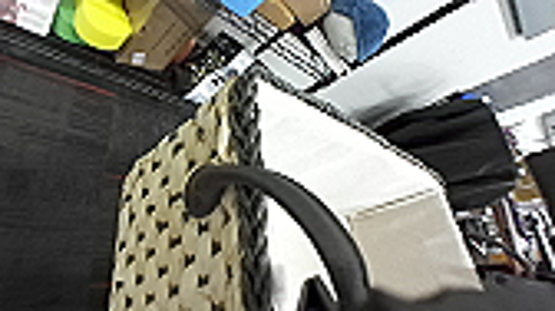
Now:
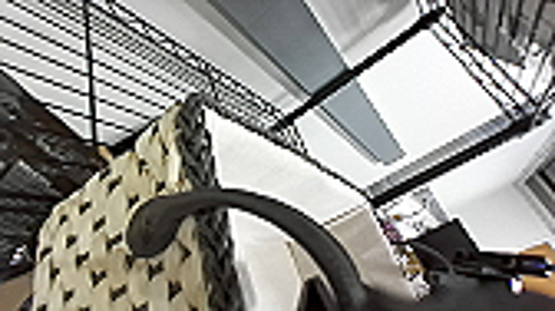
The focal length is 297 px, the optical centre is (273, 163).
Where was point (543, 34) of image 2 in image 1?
out of view
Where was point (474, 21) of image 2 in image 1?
out of view
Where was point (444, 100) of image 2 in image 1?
out of view
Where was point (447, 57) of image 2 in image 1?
out of view
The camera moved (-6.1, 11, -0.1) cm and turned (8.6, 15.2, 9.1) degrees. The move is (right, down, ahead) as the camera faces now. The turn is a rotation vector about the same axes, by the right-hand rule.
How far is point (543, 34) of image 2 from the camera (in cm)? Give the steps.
Same point in image 1: out of view, so can't triangulate
Depth by eye ≈ 37.6 cm
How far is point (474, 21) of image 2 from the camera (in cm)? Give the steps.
Same point in image 1: out of view, so can't triangulate
Depth by eye ≈ 53.4 cm
